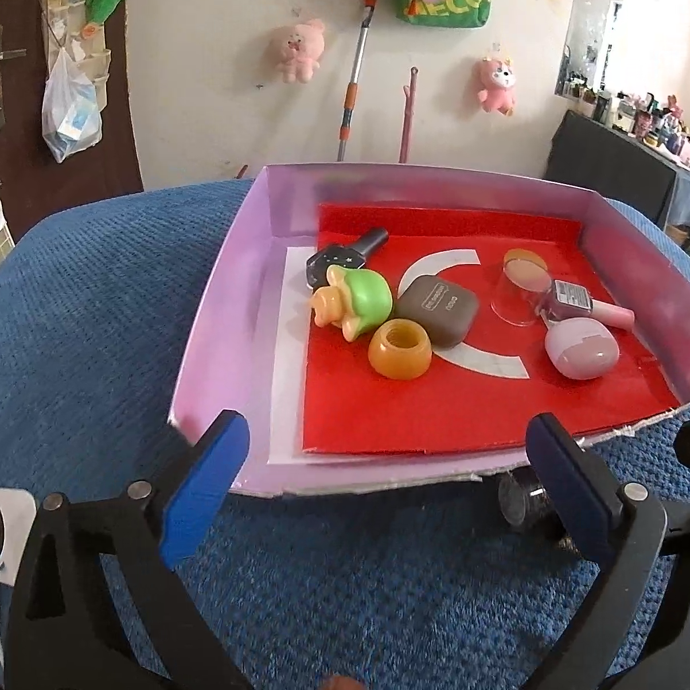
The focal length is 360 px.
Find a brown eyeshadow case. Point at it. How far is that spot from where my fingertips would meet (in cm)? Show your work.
Where the fingertips would meet: at (384, 409), depth ≈ 13.1 cm
Brown eyeshadow case: at (434, 303), depth ≈ 22.3 cm
Forward = object depth - fingertip depth = 22.3 - 13.1 = 9.2 cm
Right of the fingertips ≈ 3.1 cm
Down from the fingertips ≈ -4.3 cm
Total distance = √(forward² + right² + down²) = √(9.2² + 3.1² + (-4.3)²) = 10.6 cm
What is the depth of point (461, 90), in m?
1.174
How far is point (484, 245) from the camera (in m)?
0.310
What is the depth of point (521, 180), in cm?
28.7
